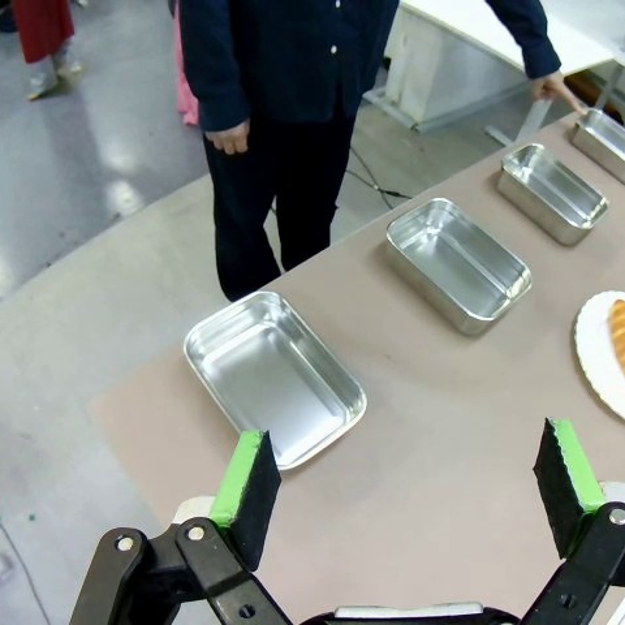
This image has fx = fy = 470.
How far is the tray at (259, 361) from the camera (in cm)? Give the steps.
Actual span ≈ 12.6 cm
Edge pixels: (228, 415), (317, 338)
Span in the image = √((317 - 228)² + (415 - 338)²) = 118 px
Distance = focal length × actual span / span in the image = 470 × 12.6 / 118 = 50.2 cm
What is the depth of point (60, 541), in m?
1.061
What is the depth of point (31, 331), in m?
1.416
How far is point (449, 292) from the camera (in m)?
0.617
